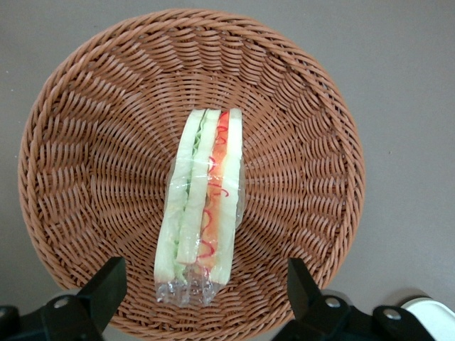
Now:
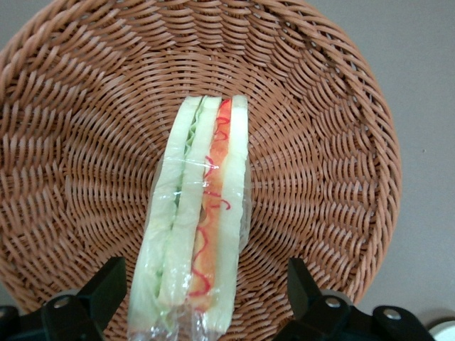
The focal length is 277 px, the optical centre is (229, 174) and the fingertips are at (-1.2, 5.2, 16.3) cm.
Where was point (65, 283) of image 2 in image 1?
[92, 264]
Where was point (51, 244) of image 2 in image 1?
[80, 232]
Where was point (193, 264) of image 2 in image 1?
[201, 235]
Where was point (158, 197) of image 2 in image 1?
[173, 188]
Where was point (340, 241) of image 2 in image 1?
[320, 227]
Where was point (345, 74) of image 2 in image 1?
[317, 92]
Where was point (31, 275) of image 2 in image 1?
[65, 257]
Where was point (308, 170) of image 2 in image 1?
[293, 169]
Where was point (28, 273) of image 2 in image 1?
[62, 254]
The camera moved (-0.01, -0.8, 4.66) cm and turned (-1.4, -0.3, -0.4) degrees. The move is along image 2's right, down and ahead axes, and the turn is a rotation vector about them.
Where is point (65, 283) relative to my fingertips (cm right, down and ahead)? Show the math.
In image 1: (92, 264)
Lens distortion: small
Without the rotation = (92, 264) rotated by (1.4, 0.3, 0.4) degrees = (94, 255)
Parallax in x = 94 - 65 = 29 px
Pixels from centre = 94 - 229 = -135 px
Depth = (focal length × move right - pixels from centre × move ahead) / parallax = (277 × (-0.01) - (-135) × 4.66) / 29 = (-2.77 - (-629.1)) / 29 = 626.33 / 29 = 21.6 cm
Right of the camera ≈ -12.9 cm
Down from the camera ≈ 8.6 cm
Offset = (right, down, depth) - fingertips = (-12.9, 8.6, 21.6) - (-1.2, 5.2, 16.3) = (-11.7, 3.4, 5.3) cm
Between the fingers? no
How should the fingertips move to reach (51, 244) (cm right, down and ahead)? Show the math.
In image 1: (80, 232)
Lens distortion: small
Without the rotation = (80, 232) rotated by (1.4, 0.3, 0.4) degrees = (82, 224)
Parallax in x = 82 - 51 = 31 px
Pixels from centre = 82 - 229 = -147 px
Depth = (focal length × move right - pixels from centre × move ahead) / parallax = (277 × (-0.01) - (-147) × 4.66) / 31 = (-2.77 - (-685.02)) / 31 = 682.25 / 31 = 22.0 cm
Right of the camera ≈ -14.3 cm
Down from the camera ≈ 5.7 cm
Offset = (right, down, depth) - fingertips = (-14.3, 5.7, 22.0) - (-1.2, 5.2, 16.3) = (-13.1, 0.5, 5.7) cm
Between the fingers? no
